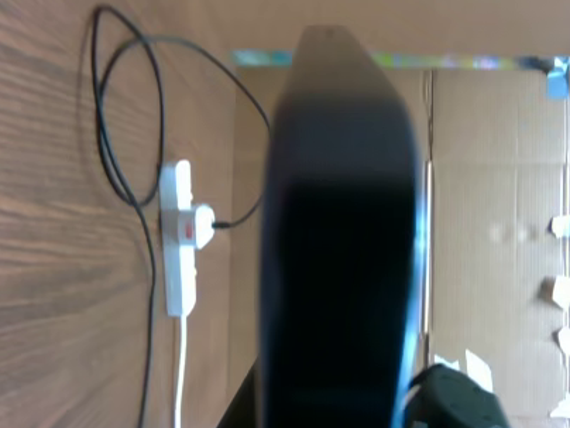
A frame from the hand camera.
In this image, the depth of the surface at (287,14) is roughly 83.1 centimetres.
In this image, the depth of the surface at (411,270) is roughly 4.7 centimetres.
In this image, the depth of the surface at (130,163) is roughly 48.8 centimetres.
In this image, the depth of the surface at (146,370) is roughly 54.3 centimetres.
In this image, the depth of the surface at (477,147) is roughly 102.7 centimetres.
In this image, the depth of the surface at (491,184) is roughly 102.4 centimetres.
